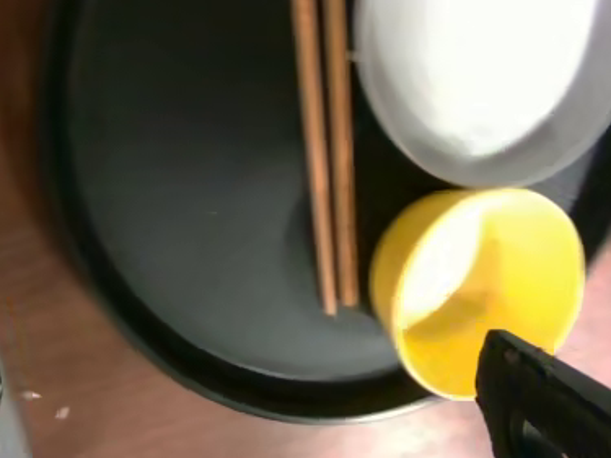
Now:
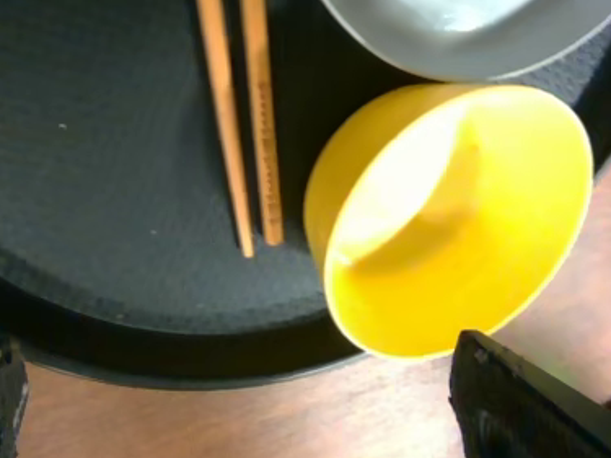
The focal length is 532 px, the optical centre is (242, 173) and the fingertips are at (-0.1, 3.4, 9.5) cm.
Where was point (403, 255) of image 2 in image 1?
[447, 324]
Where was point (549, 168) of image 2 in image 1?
[551, 255]
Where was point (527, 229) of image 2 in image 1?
[538, 306]
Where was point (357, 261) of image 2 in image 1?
[413, 327]
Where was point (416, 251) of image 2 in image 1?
[456, 322]
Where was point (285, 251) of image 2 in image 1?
[358, 314]
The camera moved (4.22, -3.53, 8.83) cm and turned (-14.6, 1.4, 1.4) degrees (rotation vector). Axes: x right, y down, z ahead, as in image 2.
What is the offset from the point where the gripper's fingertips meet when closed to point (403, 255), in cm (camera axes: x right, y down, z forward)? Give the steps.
Match in image 1: (447, 324)
Lens distortion: small
Corrected for the turn = (447, 324) rotated by (14.6, -1.4, -1.4) degrees = (427, 179)
Disparity in y = 179 − 255 = -76 px
Pixels from centre = 179 − 173 = 6 px
Depth = (focal length × move down − pixels from centre × move ahead) ÷ disparity = (532 × (-3.53) − 6 × 8.83) ÷ (-76) = (-1877.96 − 52.98) ÷ (-76) = -1930.94 ÷ (-76) = 25.4 cm
Right of the camera = (x − centre x) × depth ÷ focal length = (403 − 242) × 25.4 ÷ 532 = 7.7 cm
Down from the camera = (y − centre y) × depth ÷ focal length = (255 − 173) × 25.4 ÷ 532 = 3.9 cm
From the fingertips = (right, down, depth) − fingertips = (7.7, 3.9, 25.4) − (-0.1, 3.4, 9.5) = (7.8, 0.5, 15.9) cm
Between the fingers? no
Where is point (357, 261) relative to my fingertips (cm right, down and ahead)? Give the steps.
Match in image 1: (413, 327)
Lens distortion: small
Corrected for the turn = (413, 327) rotated by (14.6, -1.4, -1.4) degrees = (394, 183)
Disparity in y = 183 − 261 = -78 px
Pixels from centre = 183 − 173 = 10 px
Depth = (focal length × move down − pixels from centre × move ahead) ÷ disparity = (532 × (-3.53) − 10 × 8.83) ÷ (-78) = (-1877.96 − 88.3) ÷ (-78) = -1966.26 ÷ (-78) = 25.2 cm
Right of the camera = (x − centre x) × depth ÷ focal length = (357 − 242) × 25.2 ÷ 532 = 5.4 cm
Down from the camera = (y − centre y) × depth ÷ focal length = (261 − 173) × 25.2 ÷ 532 = 4.2 cm
From the fingertips = (right, down, depth) − fingertips = (5.4, 4.2, 25.2) − (-0.1, 3.4, 9.5) = (5.5, 0.8, 15.7) cm
Between the fingers? no
